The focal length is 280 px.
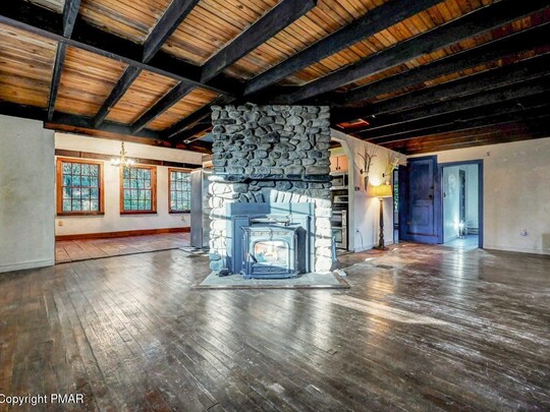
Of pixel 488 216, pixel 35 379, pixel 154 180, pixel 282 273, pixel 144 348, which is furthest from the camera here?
pixel 154 180

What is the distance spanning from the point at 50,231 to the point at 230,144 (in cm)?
373

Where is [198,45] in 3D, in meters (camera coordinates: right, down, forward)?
(-0.84, -1.76, 3.02)

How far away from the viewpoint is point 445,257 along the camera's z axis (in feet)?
18.5

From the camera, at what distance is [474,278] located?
4.10 metres

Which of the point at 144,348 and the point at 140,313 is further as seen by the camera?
the point at 140,313

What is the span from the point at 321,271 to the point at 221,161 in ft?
7.47

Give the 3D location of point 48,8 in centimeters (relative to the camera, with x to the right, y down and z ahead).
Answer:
(-200, -175, 247)

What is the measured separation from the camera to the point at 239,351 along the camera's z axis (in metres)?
2.15

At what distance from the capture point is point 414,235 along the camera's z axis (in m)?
7.99

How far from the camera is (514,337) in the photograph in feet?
7.47

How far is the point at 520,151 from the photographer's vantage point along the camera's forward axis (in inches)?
245

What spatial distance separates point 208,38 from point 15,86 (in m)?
3.26

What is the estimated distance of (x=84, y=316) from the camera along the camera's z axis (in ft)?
9.27

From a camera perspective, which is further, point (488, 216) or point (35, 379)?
point (488, 216)

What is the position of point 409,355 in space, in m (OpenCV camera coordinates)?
(1.00, 1.11, 2.04)

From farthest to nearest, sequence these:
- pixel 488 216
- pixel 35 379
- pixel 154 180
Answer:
pixel 154 180
pixel 488 216
pixel 35 379

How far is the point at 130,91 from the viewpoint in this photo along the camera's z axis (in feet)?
14.0

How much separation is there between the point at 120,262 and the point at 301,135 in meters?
4.06

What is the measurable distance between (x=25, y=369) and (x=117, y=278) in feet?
7.83

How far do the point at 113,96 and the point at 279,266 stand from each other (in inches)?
140

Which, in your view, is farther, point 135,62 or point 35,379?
point 135,62

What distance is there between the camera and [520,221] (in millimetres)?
6270
